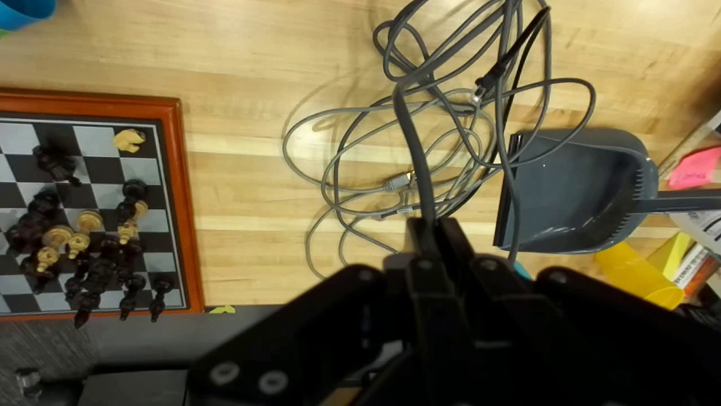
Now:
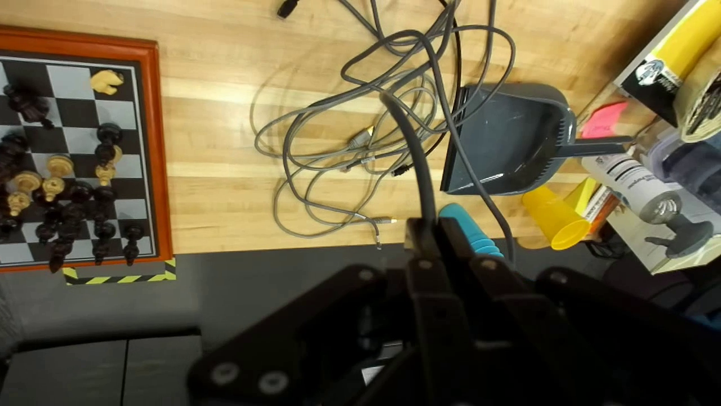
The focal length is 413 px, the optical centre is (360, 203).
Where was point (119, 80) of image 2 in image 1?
[141, 138]
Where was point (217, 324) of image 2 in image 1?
hidden
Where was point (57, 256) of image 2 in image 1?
[83, 310]
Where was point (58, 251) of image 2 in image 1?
[85, 305]
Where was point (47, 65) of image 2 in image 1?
[74, 126]
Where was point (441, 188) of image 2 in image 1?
[495, 243]
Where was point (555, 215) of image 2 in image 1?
[637, 277]
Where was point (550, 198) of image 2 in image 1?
[630, 258]
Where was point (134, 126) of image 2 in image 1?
[158, 182]
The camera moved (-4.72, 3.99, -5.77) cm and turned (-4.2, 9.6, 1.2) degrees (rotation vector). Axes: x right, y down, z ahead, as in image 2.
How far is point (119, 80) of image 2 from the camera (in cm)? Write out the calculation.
Same point in image 1: (141, 138)
Lens distortion: small
Without the rotation = (141, 138) rotated by (4.2, -9.6, -1.2) degrees = (36, 103)
Parallax in x = 36 - 119 = -83 px
Pixels from centre = 36 - 360 = -324 px
Depth = (focal length · move right - pixels from centre · move ahead) / parallax = (413 · (-4.72) - (-324) · (-5.77)) / (-83) = (-1949.36 - 1869.48) / (-83) = -3818.84 / (-83) = 46.0 cm
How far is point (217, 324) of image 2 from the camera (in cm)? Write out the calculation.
Same point in image 1: hidden, so can't triangulate
Depth ≈ 240.1 cm
